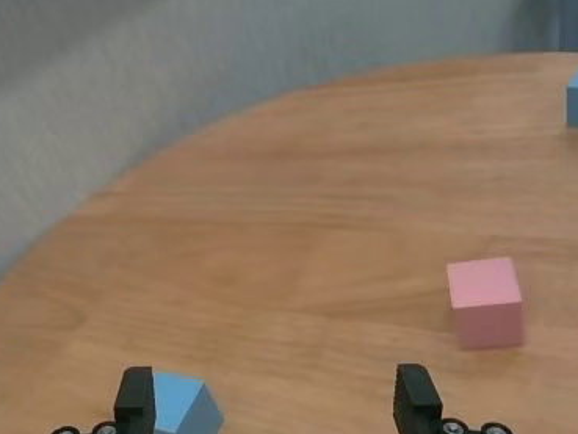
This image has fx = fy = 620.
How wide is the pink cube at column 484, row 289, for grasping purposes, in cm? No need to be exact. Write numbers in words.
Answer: Three centimetres.
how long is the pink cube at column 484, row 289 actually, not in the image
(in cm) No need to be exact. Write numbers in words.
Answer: Four centimetres.
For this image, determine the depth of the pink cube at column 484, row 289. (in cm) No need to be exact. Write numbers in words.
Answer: Twenty-eight centimetres.
